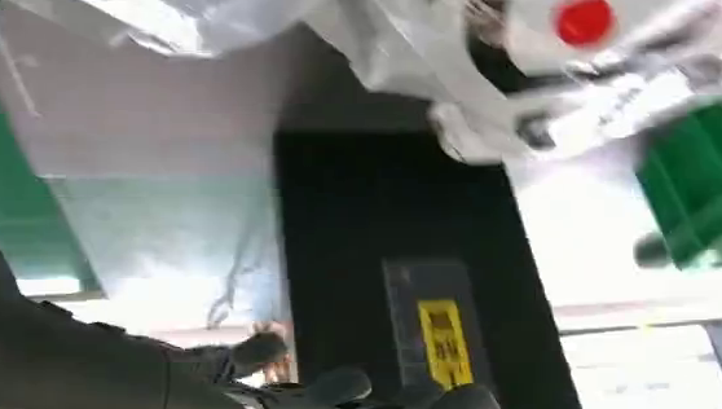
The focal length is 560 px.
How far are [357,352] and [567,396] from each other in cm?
11.2

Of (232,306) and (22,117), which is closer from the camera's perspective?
(22,117)

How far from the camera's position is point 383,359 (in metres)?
0.28

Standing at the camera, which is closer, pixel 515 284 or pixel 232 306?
pixel 515 284

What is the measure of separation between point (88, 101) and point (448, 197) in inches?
8.21

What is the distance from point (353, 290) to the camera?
0.982 feet

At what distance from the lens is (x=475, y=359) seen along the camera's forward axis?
0.29 m

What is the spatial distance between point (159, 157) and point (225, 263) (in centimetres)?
21.5

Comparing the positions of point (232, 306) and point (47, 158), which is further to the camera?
point (232, 306)

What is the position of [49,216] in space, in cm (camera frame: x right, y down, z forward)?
(-27.2, 1.1, 48.0)

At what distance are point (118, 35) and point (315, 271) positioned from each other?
148 millimetres

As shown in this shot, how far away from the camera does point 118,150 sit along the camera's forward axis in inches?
12.99

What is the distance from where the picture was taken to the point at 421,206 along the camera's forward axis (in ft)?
1.11

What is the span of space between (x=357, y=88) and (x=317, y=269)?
0.332 feet

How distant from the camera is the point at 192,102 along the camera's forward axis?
0.30 meters

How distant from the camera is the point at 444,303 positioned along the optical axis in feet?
1.00

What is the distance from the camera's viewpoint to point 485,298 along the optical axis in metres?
0.31

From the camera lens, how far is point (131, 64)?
10.72 inches

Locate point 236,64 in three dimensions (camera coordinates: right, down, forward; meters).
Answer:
(-0.062, -0.070, 0.282)

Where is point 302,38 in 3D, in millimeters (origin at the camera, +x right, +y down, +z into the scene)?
(-28, -79, 272)

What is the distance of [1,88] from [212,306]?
400 mm
